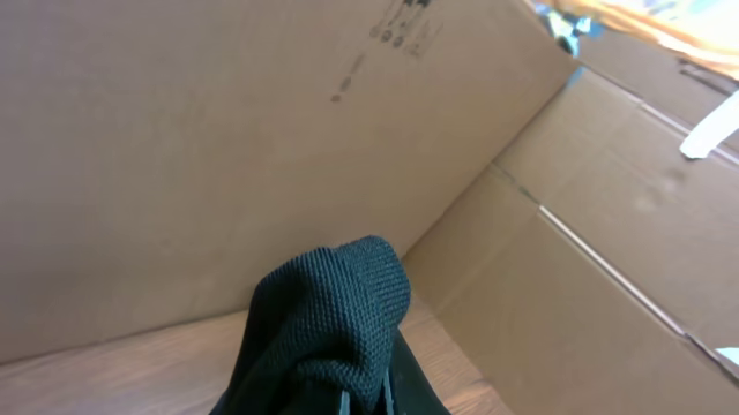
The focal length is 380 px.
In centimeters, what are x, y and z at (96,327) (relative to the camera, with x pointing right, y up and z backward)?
(-44.2, -19.2, -59.8)

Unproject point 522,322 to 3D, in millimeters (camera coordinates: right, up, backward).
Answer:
(398, -297, -977)

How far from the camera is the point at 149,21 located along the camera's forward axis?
31.9 cm

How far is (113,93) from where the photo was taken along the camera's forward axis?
0.348m

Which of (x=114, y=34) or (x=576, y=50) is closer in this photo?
(x=114, y=34)

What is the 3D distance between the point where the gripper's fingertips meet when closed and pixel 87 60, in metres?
0.364

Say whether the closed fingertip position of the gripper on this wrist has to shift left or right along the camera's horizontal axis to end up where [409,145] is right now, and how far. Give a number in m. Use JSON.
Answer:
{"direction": "right", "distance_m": 0.075}

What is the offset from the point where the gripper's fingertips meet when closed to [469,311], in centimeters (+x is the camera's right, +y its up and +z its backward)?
(28.7, -26.5, -98.8)

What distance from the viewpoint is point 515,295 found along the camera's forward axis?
3.248 feet

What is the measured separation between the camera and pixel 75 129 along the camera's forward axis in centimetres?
35.4

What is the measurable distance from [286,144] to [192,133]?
0.130 metres

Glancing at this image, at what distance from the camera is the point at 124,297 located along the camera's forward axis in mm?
581

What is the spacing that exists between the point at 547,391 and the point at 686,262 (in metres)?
0.443

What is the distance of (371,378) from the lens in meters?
0.069

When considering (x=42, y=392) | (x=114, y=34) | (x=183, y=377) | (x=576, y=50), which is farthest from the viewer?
(x=576, y=50)

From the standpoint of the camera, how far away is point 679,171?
0.761 m

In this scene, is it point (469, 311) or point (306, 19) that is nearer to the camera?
point (306, 19)

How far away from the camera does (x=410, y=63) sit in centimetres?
54.0

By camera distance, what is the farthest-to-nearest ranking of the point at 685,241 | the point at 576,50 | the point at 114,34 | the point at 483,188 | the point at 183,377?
the point at 483,188 > the point at 576,50 > the point at 685,241 > the point at 183,377 > the point at 114,34

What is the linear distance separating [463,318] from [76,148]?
100.0 centimetres

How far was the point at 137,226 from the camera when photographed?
48.8 centimetres

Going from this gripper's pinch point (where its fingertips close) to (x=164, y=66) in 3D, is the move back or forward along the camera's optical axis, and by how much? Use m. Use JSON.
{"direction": "forward", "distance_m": 0.258}

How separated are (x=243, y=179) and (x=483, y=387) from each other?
2.924ft

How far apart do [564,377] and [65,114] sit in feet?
3.505

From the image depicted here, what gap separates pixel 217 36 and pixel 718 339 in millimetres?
992

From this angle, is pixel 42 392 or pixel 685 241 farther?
pixel 685 241

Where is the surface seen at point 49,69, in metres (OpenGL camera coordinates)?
(-0.266, 0.115, -0.307)
